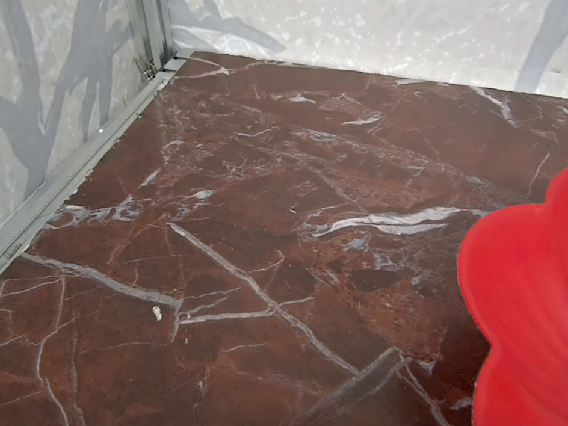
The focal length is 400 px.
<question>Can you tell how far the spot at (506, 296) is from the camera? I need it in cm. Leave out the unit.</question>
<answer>18.1</answer>
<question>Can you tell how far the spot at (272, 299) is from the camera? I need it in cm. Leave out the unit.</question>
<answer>22.2</answer>
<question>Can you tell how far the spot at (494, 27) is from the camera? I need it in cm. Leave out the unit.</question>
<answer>39.4</answer>
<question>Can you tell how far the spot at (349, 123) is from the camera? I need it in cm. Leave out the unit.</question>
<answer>34.3</answer>
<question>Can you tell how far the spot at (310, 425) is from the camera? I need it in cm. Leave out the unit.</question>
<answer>17.8</answer>
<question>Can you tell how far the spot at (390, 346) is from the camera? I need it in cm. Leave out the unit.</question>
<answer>20.5</answer>
